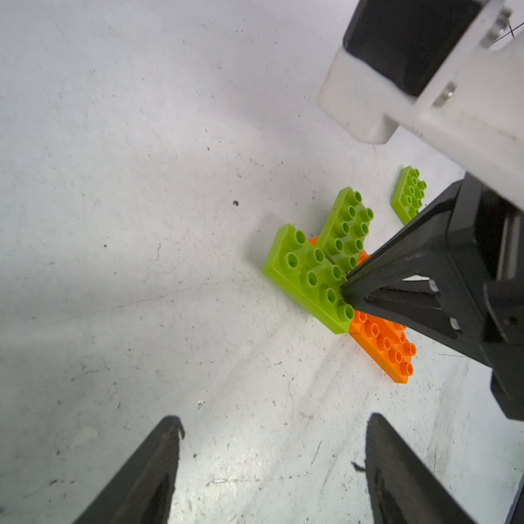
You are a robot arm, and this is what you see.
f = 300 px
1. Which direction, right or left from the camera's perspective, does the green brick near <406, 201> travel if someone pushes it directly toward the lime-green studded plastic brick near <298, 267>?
Left
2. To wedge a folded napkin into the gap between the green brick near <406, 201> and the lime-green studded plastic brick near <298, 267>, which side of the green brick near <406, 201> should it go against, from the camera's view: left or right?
Left
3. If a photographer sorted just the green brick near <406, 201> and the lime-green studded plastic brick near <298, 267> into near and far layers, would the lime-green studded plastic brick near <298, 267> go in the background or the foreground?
The foreground
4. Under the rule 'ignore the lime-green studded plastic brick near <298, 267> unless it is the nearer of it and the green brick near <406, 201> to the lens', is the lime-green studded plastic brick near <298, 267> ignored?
No
